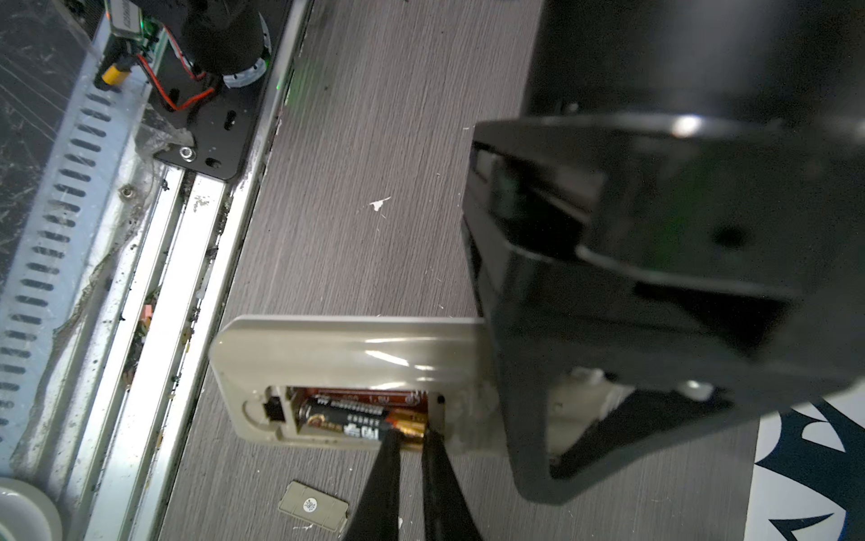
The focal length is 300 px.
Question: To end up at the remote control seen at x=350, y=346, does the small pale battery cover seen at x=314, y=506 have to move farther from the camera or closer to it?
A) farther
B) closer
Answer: B

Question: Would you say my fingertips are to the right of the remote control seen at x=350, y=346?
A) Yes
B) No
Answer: A

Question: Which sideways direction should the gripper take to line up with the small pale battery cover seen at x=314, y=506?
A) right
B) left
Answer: B

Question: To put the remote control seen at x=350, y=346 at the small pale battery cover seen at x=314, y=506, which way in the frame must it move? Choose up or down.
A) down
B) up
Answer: A

